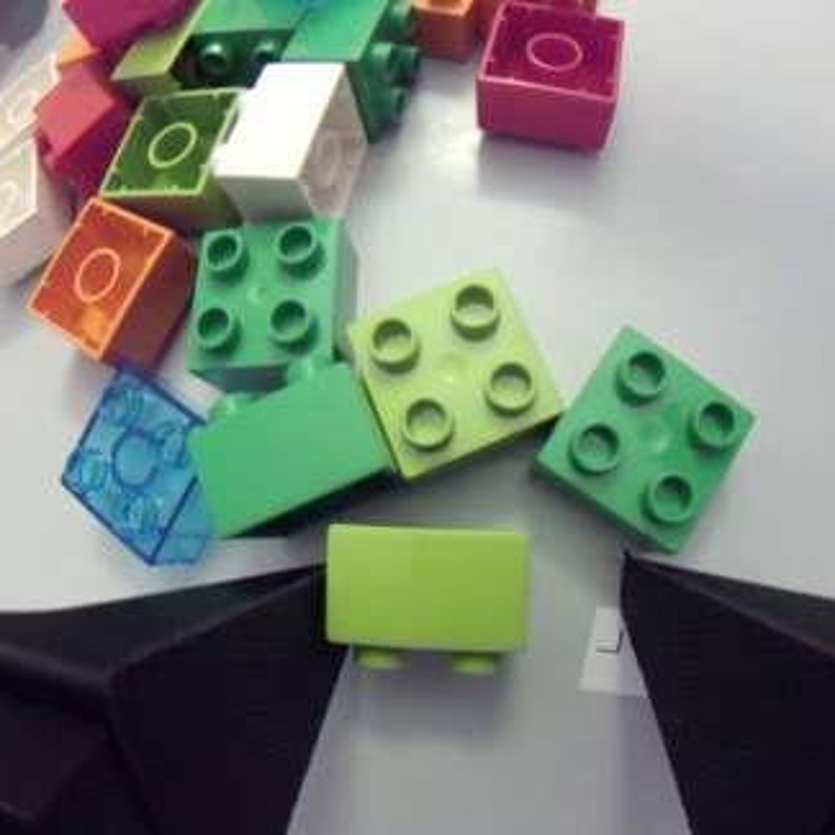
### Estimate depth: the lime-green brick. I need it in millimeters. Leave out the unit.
83

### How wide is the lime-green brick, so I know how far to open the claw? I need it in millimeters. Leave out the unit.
19

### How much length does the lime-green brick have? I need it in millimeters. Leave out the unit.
30

